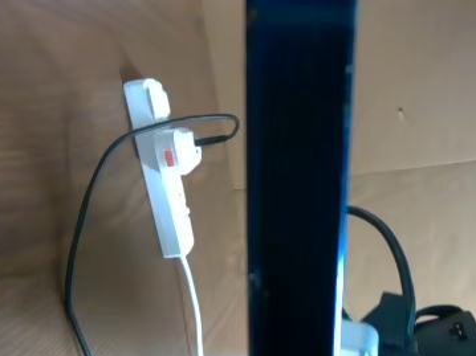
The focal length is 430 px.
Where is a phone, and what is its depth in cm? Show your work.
Location: (301, 199)
Edges: (247, 236), (343, 239)
Apparent size = √((343 − 247)² + (239 − 236)²) = 96 px
Physical size ≈ 1.2 cm
Distance from the camera = focal length × physical size ÷ apparent size = 430 × 1.2 ÷ 96 = 5.4 cm
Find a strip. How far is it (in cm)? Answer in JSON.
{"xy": [173, 219], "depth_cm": 49.9}
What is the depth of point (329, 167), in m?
0.051
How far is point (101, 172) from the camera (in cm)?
39.8
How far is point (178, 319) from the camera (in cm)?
54.6
